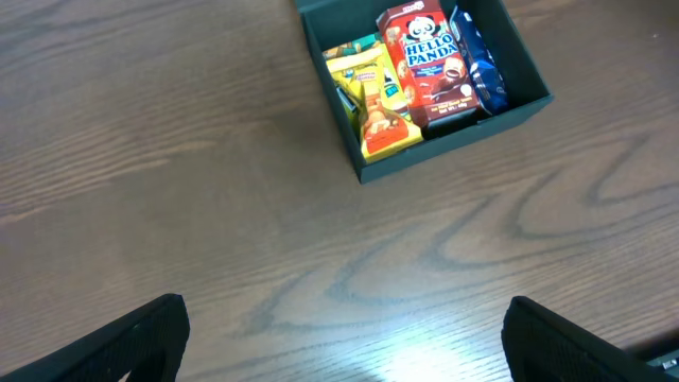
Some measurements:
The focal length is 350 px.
Which way and how far, horizontally and vertically, to line the fingers up with the blue Cadbury Dairy Milk bar?
a. 6.4 in to the right, then 0.5 in up
b. 6.4 in to the left, then 0.5 in up
=> a. 6.4 in to the right, then 0.5 in up
If the jaws kept going straight ahead, would they pass within 2 in of the Hello Panda box seen at <414, 25>?
a. No
b. Yes
=> a. No
would 20 in of forward travel leave the gripper short of the Hello Panda box seen at <414, 25>
a. No
b. Yes
=> a. No
Tell me the along-axis distance from the gripper's tips to the blue Cadbury Dairy Milk bar.
a. 8.4 in
b. 12.7 in
c. 19.2 in
d. 5.5 in
=> b. 12.7 in
